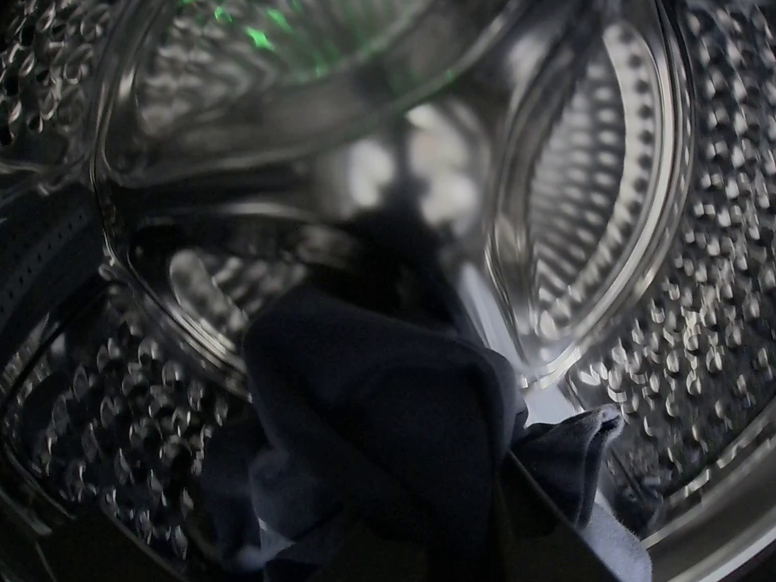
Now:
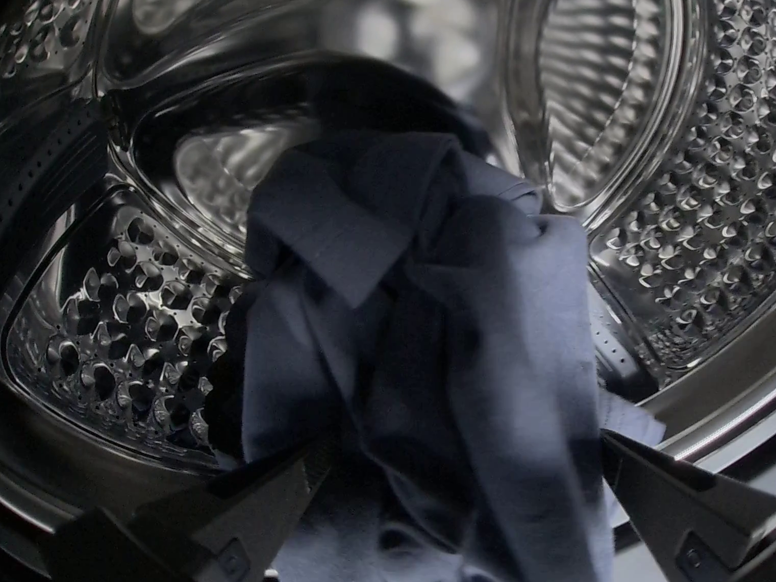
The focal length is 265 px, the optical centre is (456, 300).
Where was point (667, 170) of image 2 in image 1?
[651, 297]
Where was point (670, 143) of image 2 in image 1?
[655, 268]
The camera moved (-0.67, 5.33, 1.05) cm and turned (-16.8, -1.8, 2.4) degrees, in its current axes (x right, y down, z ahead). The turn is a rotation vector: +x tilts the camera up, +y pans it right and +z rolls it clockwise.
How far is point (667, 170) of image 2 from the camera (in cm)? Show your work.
In image 1: (651, 297)
Lens distortion: too large to triangulate
Estimated depth ≈ 21.0 cm
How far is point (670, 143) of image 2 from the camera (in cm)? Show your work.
In image 1: (655, 268)
Lens distortion: too large to triangulate
Estimated depth ≈ 20.0 cm
